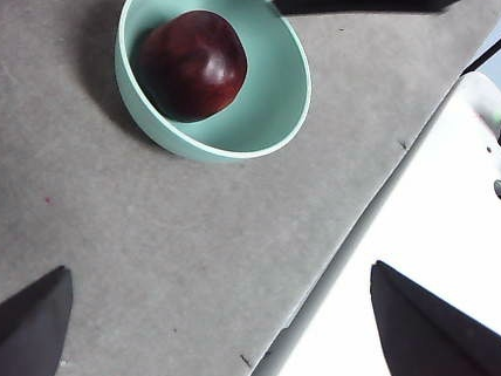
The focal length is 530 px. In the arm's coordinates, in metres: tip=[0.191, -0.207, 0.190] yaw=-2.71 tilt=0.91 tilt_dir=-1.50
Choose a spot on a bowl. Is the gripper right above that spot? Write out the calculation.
Bowl: at (279, 109)
Where the gripper would land: (81, 357)
Offset right in the image ≈ 0.100 m
Offset up in the image ≈ 0.147 m
Image right, in the arm's axes = (cos(yaw), sin(yaw)) = (cos(-2.71), sin(-2.71)) = (-0.908, -0.418)
Image up, in the arm's axes = (-sin(yaw), cos(yaw)) = (0.418, -0.908)
Move = offset right * image right + offset up * image up = 0.100 * (-0.908, -0.418) + 0.147 * (0.418, -0.908) = (-0.029, -0.175) m
Target = tip + move = (0.191, -0.207) + (-0.029, -0.175) = (0.162, -0.382) m
Length of the move = sqrt((-0.029)^2 + (-0.175)^2) = 0.177 m
Lined up (within 0.02 m)? 0.177 >= 0.02, so no
